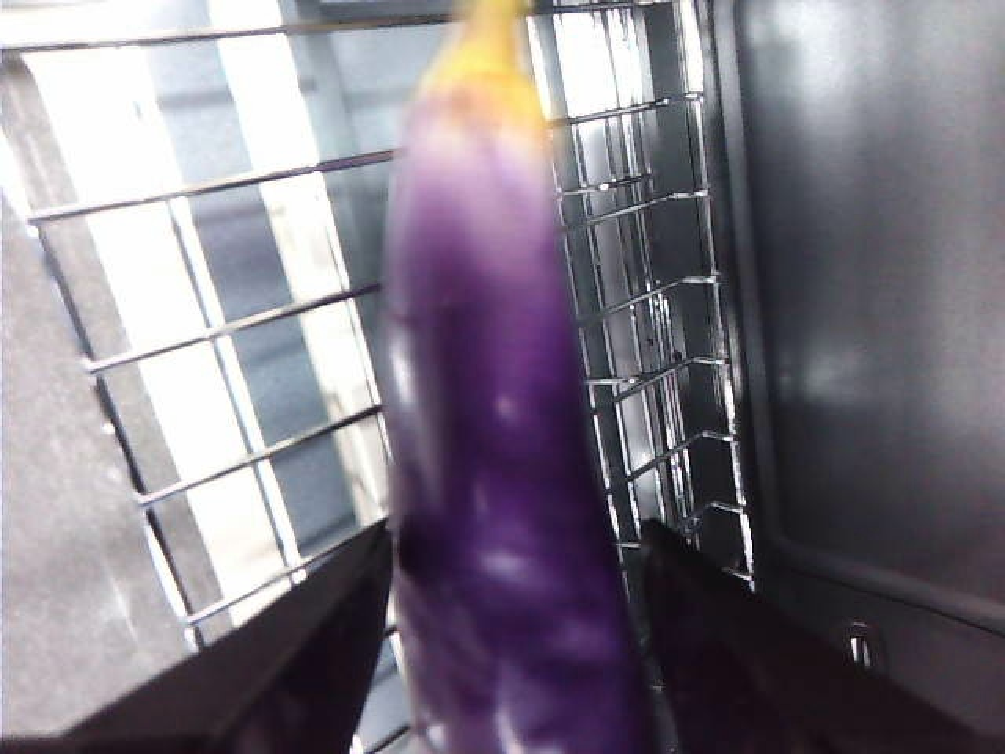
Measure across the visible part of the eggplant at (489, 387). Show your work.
True span ≈ 3.6 cm
Edges: (385, 404), (580, 374)
Span in the image = sqrt((580 - 385)^2 + (404 - 374)^2) = 197 px
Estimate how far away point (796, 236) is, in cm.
23.2
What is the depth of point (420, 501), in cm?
11.9
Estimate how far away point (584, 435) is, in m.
0.13
